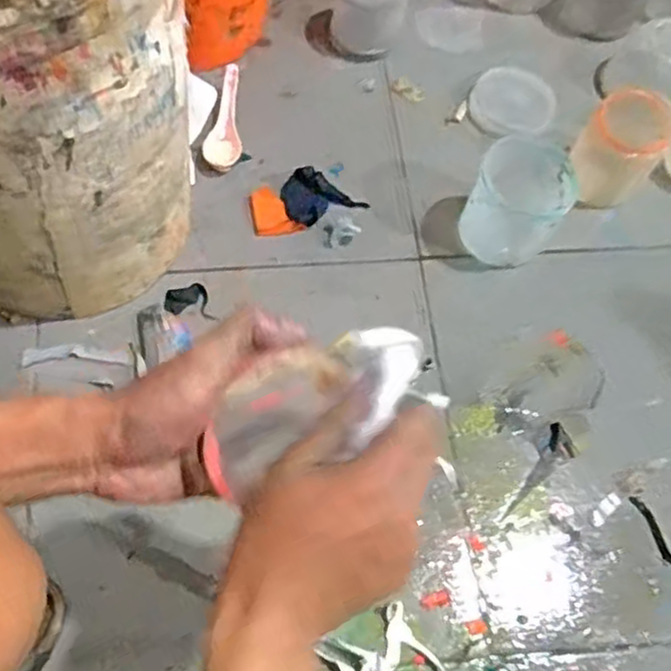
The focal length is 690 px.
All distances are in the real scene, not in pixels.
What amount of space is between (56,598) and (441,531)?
13.37 inches

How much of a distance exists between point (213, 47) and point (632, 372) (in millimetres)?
578

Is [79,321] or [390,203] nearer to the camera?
[79,321]

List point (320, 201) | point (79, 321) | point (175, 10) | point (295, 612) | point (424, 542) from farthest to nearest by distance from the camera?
point (320, 201) → point (79, 321) → point (424, 542) → point (175, 10) → point (295, 612)

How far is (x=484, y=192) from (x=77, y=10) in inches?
18.52

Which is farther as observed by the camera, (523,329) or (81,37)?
(523,329)

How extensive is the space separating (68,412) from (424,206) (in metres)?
0.556

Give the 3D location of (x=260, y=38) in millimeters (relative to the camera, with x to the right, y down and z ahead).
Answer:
(-93, -353, 870)

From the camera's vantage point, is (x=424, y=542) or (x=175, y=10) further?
(x=424, y=542)

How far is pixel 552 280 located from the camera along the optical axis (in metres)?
0.769

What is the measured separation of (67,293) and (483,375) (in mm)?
418

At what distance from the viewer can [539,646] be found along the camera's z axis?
23.42 inches

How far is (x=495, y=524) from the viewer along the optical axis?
635 millimetres

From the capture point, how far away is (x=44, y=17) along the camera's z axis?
39.4 cm

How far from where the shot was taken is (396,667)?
0.565m

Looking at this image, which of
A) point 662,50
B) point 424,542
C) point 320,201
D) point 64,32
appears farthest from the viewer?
point 662,50

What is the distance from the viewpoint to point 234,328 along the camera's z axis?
33.5 cm

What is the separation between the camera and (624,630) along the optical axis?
612mm

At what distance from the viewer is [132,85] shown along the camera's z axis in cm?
49.3

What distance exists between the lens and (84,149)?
49.9 centimetres

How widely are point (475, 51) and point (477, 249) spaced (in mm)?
284

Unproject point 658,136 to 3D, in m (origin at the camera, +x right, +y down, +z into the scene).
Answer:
(0.322, -0.197, 0.767)

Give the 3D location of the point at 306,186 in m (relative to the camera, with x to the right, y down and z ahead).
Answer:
(-0.034, -0.158, 0.765)
